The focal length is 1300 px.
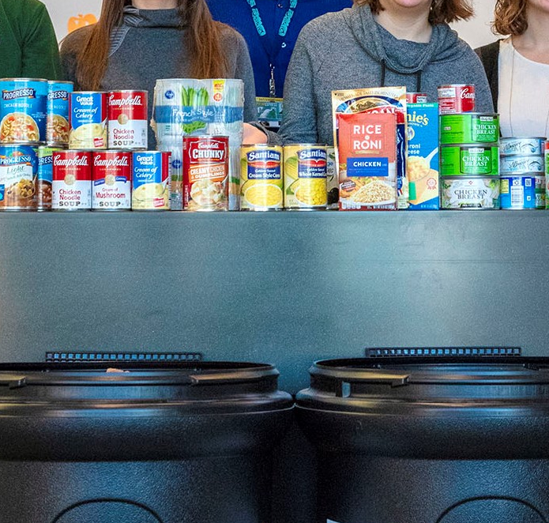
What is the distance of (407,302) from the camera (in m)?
2.12

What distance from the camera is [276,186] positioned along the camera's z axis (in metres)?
2.16

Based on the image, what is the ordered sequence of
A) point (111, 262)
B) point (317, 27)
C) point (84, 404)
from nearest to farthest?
point (84, 404)
point (111, 262)
point (317, 27)

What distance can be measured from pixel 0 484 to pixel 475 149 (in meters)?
0.95

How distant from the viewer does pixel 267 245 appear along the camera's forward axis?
2112 millimetres

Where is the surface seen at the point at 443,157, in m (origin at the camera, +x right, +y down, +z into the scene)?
(0.29, -0.18, 2.22)

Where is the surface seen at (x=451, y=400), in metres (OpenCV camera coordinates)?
(0.23, 0.18, 1.71)

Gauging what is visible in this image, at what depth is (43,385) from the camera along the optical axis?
1.74 meters

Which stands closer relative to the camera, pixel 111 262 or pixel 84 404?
pixel 84 404

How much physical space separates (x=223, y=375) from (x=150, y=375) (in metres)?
0.10

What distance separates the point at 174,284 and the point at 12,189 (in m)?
0.32

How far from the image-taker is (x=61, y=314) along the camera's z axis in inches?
83.1

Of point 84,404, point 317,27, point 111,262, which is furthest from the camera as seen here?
point 317,27

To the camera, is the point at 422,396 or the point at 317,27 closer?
the point at 422,396

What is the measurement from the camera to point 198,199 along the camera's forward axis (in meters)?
2.15

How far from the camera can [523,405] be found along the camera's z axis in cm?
171

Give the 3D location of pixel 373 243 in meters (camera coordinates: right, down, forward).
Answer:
(0.16, -0.03, 2.11)

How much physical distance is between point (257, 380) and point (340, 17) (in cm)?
123

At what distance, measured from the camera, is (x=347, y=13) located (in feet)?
9.27

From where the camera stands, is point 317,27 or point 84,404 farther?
point 317,27

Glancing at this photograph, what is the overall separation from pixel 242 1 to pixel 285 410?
1.93 meters

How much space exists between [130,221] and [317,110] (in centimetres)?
81

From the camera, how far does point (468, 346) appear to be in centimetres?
211
